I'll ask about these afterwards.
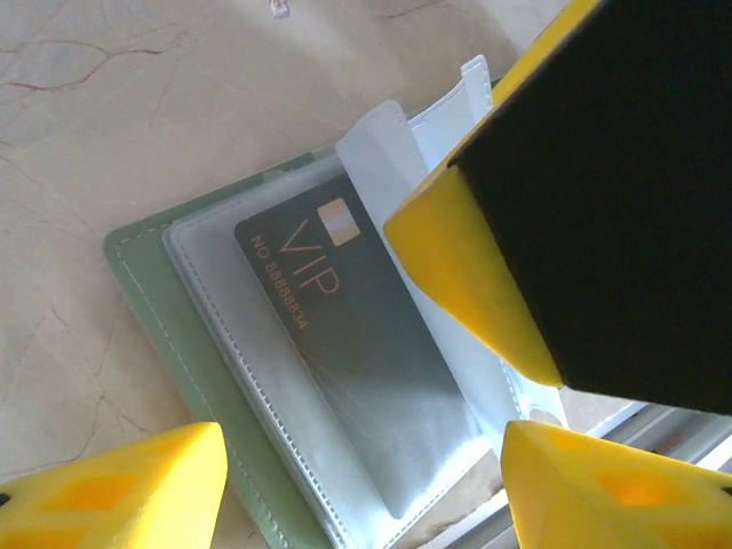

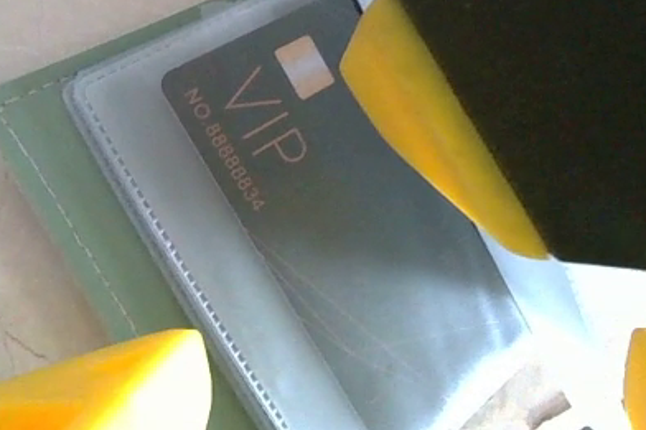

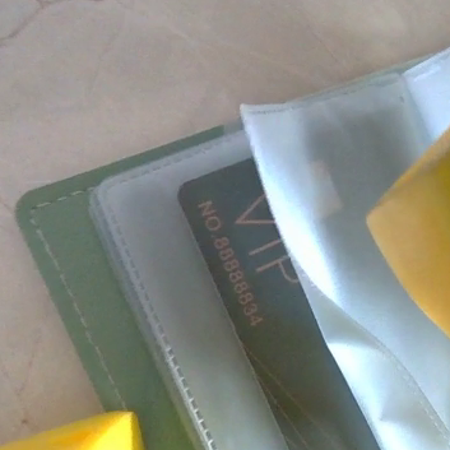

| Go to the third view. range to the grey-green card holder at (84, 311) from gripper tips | 0.048 meters |
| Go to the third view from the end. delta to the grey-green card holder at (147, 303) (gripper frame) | left 0.052 meters, then up 0.019 meters, then forward 0.027 meters |
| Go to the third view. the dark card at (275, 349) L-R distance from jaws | left 0.004 meters |
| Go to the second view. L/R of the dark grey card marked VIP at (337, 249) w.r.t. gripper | left |
